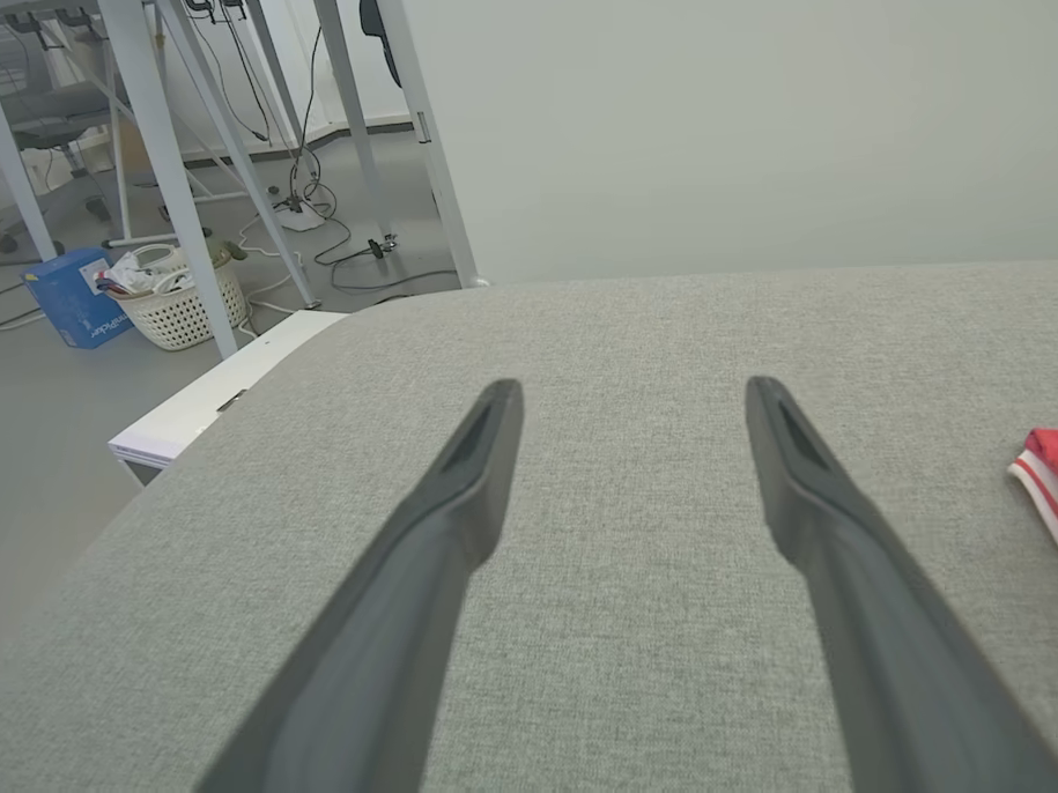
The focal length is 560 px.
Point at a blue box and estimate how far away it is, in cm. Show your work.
Pixel: (84, 315)
Endpoints: (60, 255), (97, 345)
Apparent size = √((97 - 60)² + (345 - 255)²) = 97 px
Actual size ≈ 22.8 cm
Depth = focal length × actual size / apparent size = 560 × 22.8 / 97 = 131.6 cm
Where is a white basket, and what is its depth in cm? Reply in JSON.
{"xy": [167, 315], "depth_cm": 123.1}
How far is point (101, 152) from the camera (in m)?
2.175
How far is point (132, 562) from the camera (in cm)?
27.0
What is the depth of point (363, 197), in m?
2.057
